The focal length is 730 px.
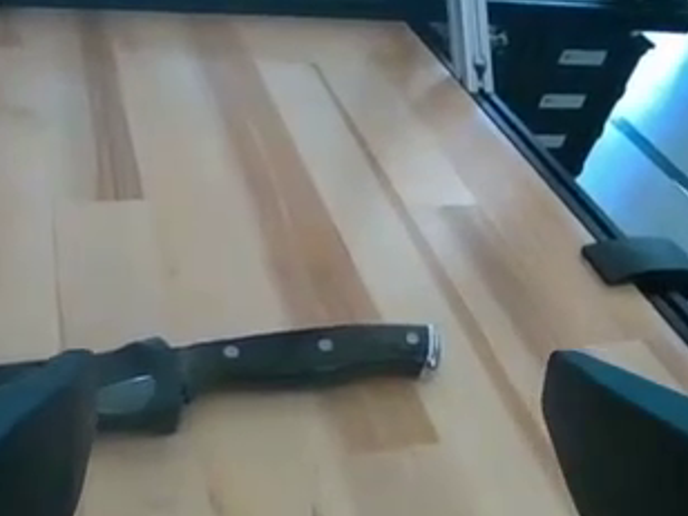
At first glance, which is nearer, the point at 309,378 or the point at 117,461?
the point at 117,461

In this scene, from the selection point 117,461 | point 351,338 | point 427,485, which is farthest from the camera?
point 351,338

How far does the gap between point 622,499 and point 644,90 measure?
290.8 centimetres

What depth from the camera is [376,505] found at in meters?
0.246

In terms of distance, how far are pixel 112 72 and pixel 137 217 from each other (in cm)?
14.0

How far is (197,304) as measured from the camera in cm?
29.7

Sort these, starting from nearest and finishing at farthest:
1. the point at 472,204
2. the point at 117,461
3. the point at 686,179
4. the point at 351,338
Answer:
the point at 117,461 → the point at 351,338 → the point at 472,204 → the point at 686,179

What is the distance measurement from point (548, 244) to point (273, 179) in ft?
0.476

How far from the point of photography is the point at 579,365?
0.103 meters

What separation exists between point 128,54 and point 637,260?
317mm

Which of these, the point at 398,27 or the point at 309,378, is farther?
the point at 398,27

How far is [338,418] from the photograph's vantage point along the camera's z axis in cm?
27.0

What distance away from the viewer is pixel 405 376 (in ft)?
0.960

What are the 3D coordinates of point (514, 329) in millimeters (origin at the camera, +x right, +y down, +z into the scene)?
(74, 32, 329)

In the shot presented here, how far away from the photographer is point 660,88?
277.8 centimetres

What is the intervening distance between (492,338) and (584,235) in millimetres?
108

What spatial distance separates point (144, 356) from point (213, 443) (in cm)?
3.9

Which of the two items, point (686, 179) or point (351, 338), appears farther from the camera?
point (686, 179)

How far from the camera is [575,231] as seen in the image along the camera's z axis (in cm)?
39.9

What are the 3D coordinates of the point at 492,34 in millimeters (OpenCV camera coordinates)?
(119, -182, 605)

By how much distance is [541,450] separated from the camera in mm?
280

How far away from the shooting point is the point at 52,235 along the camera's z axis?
308 millimetres

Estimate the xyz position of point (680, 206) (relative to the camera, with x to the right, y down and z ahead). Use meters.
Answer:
(0.939, -0.145, 2.144)
